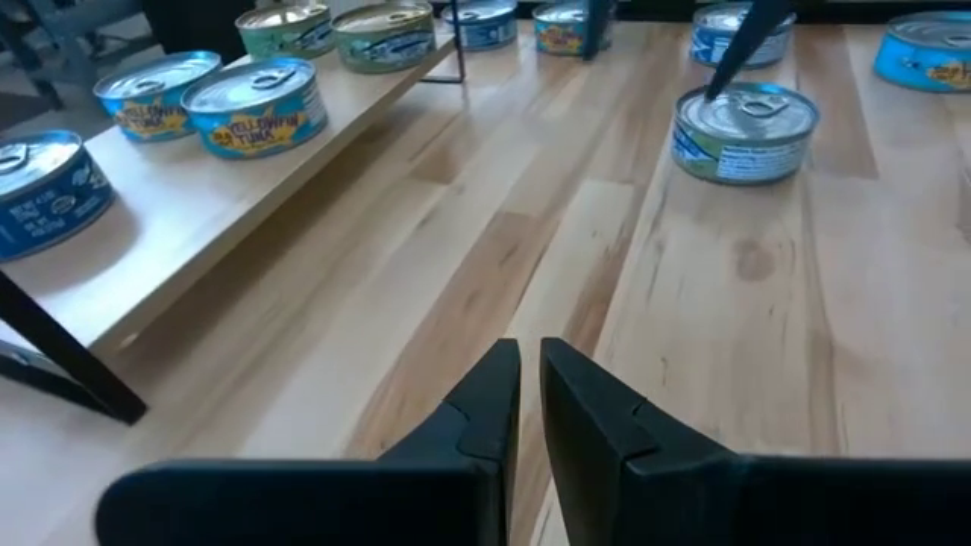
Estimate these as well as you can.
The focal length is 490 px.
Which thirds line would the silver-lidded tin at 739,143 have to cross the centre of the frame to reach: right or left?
left
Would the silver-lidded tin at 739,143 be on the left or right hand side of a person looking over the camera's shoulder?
right
